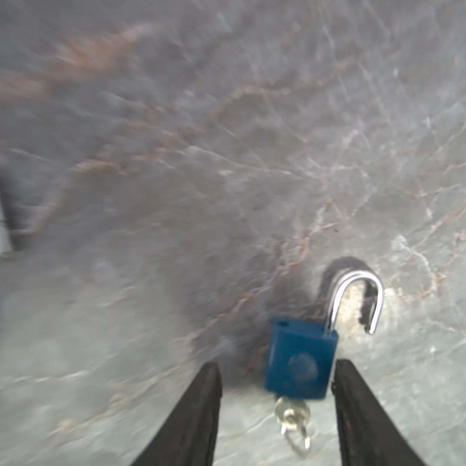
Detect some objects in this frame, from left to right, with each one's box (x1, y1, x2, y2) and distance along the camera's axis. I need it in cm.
1. blue padlock: [264, 270, 383, 400]; 9.8 cm
2. small silver key: [275, 396, 311, 456]; 10.4 cm

